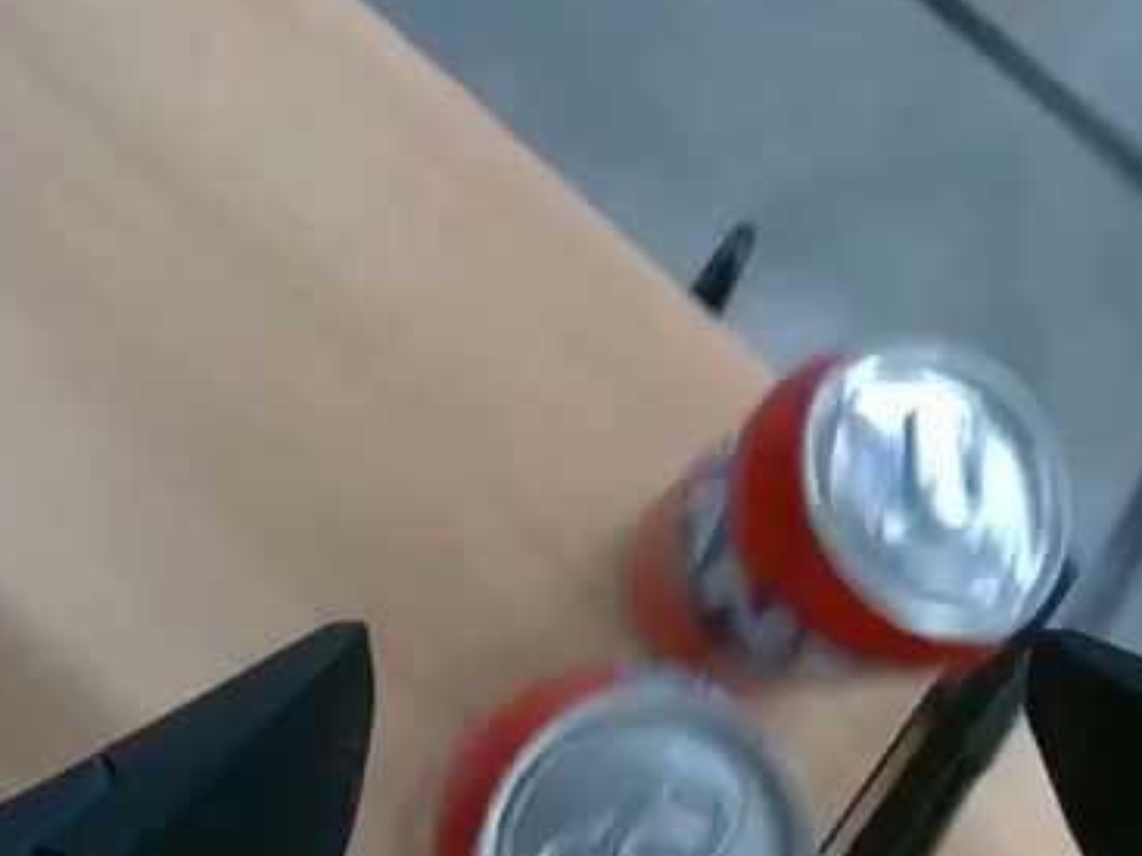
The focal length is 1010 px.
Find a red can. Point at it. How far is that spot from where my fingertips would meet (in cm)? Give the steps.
Where the fingertips would meet: pixel (731, 663), depth ≈ 10.9 cm
Red can: pixel (851, 540), depth ≈ 17.6 cm
Ahead = object depth − fingertip depth = 17.6 − 10.9 = 6.7 cm
Right of the fingertips ≈ 2.7 cm
Down from the fingertips ≈ -1.0 cm
Distance = √(ahead² + right² + down²) = √(6.7² + 2.7² + (-1.0)²) = 7.3 cm
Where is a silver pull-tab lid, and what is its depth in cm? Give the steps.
Position in the image: (935, 459)
Opposite edges: (936, 347), (936, 636)
Span in pixels = 636 − 347 = 289 px
Real span ≈ 5.5 cm
Distance from the camera = focal length × real span ÷ span in pixels = 1010 × 5.5 ÷ 289 = 19.2 cm
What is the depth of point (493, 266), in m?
0.304
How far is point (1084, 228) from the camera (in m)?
1.673
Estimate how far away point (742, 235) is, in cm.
46.6
